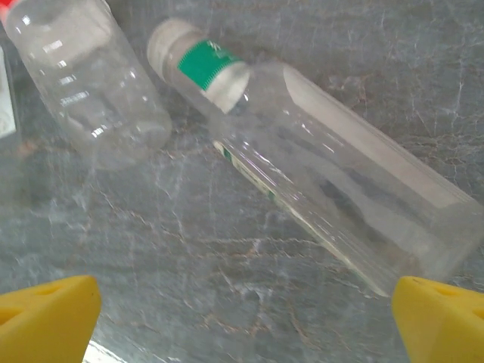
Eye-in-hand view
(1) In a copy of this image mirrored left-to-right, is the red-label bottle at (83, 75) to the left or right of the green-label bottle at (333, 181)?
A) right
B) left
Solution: A) right
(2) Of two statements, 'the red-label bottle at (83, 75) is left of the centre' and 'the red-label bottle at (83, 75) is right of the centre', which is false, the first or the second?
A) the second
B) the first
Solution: A) the second
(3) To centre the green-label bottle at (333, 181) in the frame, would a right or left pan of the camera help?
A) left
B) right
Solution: B) right
